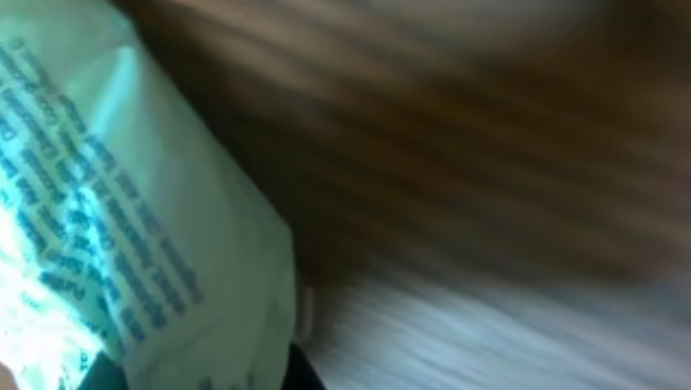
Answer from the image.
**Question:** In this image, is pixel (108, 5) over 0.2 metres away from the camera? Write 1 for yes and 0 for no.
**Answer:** 0

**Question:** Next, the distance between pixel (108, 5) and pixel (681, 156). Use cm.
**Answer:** My estimate is 7.4 centimetres.

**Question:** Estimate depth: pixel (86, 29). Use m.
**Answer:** Maybe 0.088 metres.

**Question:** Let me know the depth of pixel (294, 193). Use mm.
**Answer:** I'd estimate 106 millimetres.

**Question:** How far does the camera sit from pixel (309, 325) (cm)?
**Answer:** I'd estimate 11.6 centimetres.

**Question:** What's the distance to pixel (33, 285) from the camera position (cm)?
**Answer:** Somewhere near 7.8 centimetres.

